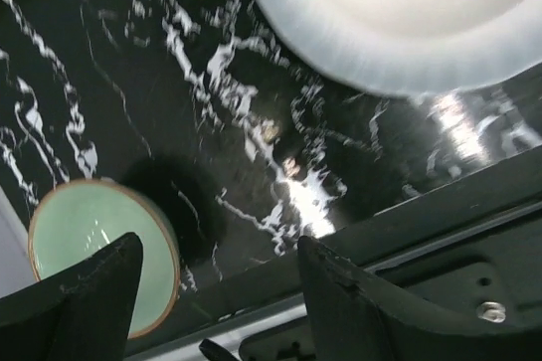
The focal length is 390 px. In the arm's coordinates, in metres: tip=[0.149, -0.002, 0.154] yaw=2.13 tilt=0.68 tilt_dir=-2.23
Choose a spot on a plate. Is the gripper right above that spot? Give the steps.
Plate: at (401, 20)
Where the gripper would land: (275, 169)
Offset right in the image ~ 0.074 m
Offset up in the image ~ 0.099 m
Image right, in the arm's axes = (cos(yaw), sin(yaw)) = (cos(2.13), sin(2.13)) = (-0.531, 0.848)
Image up, in the arm's axes = (-sin(yaw), cos(yaw)) = (-0.848, -0.531)
Move = offset right * image right + offset up * image up = 0.074 * (-0.531, 0.848) + 0.099 * (-0.848, -0.531) = (-0.123, 0.010) m
Goal = tip + move = (0.149, -0.002) + (-0.123, 0.010) = (0.026, 0.008) m
Distance to move = sqrt((-0.123)**2 + 0.010**2) = 0.123 m
Lined up (within 0.02 m)? 0.123 >= 0.02, so no
